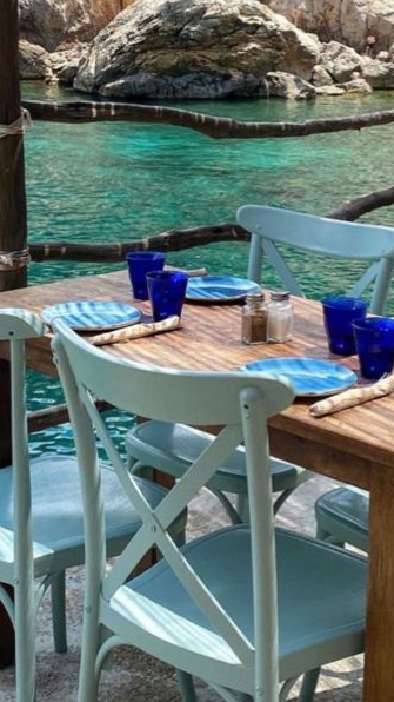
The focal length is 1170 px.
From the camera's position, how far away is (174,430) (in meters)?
2.23

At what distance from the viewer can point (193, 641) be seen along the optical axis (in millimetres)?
1460

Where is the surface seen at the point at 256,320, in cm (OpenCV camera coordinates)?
(9, -5, 183)

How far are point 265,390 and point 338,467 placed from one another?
0.89 feet

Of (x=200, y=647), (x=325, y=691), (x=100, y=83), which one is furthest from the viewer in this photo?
(x=100, y=83)

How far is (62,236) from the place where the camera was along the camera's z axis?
9.21 meters

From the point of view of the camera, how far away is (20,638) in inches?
66.0

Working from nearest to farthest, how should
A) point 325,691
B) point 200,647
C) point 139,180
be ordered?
point 200,647, point 325,691, point 139,180

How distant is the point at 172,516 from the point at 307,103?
50.8ft

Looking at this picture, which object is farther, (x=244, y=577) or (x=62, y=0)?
(x=62, y=0)

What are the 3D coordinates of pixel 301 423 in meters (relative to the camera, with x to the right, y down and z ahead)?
(0.13, 0.09, 1.49)

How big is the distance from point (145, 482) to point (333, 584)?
48cm

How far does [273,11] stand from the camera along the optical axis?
61.7 feet

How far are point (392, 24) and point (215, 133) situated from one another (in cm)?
1613

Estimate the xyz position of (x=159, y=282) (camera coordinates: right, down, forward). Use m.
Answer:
(-0.06, -0.11, 1.90)

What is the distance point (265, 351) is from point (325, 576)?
1.19 feet

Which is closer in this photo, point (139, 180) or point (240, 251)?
point (240, 251)

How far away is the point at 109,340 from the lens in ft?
5.98

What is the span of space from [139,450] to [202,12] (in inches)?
568

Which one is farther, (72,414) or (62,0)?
(62,0)

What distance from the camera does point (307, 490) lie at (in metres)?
2.84

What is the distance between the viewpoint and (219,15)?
15873 millimetres

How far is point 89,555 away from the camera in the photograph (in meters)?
1.56
